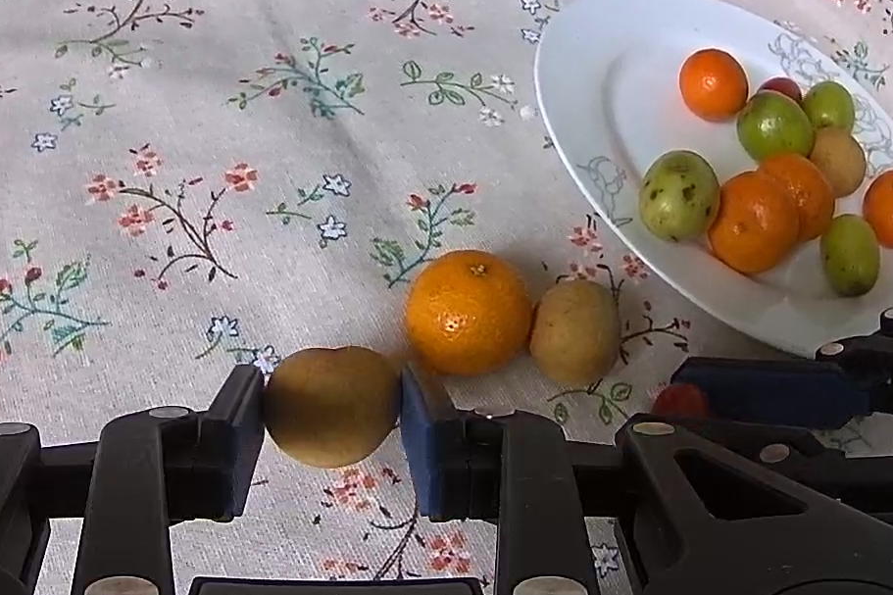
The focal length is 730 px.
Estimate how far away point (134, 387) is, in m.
0.187
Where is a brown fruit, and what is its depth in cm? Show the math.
Position in the image: (333, 406)
Endpoints: (331, 349), (331, 468)
Size in the image = 468 - 349 = 119 px
True size: about 2.5 cm
Depth = focal length * true size / size in the image = 730 * 2.5 / 119 = 15.3 cm
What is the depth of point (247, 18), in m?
0.290
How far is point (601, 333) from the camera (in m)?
0.186
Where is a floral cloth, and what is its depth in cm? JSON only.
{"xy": [61, 188], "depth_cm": 22.8}
